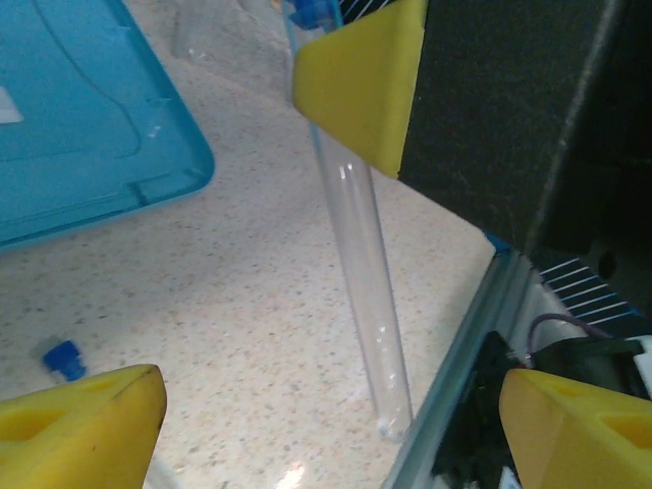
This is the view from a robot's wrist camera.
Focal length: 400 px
Input: After a horizontal flip of this frame, like a selfie preview, where would the blue lid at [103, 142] appear: left or right?
Output: right
Input: If you cut the picture in two and binned the half without the blue lid, which half, right or left, did you bin?
Output: right
Input: After exchanging the two side halves of this picture, would the left half contain the blue cap at [62, 361]?
Output: no
Input: From which side should air be blown at the blue cap at [62, 361] to move it away from the photo's middle, left or right?
Output: right
